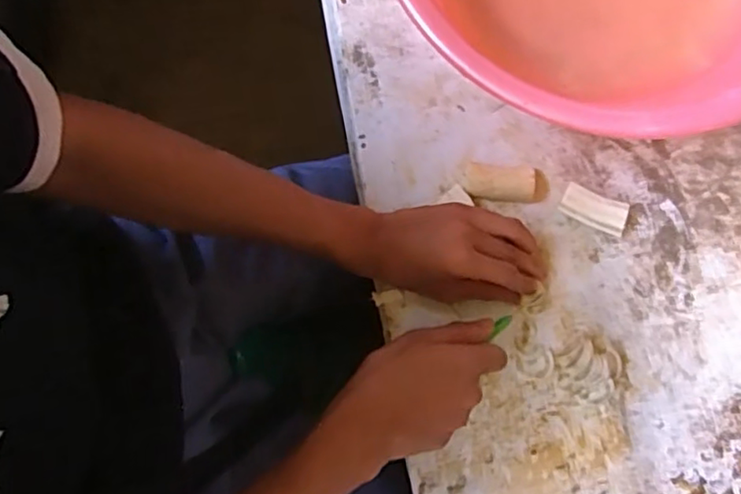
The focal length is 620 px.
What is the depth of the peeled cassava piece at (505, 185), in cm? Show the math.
Edges: (461, 181), (548, 187)
True span: about 7.7 cm
Span in the image = sqrt((548 - 461)^2 + (187 - 181)^2) = 87 px
Depth = focal length * true span / span in the image = 620 * 7.7 / 87 = 54.9 cm
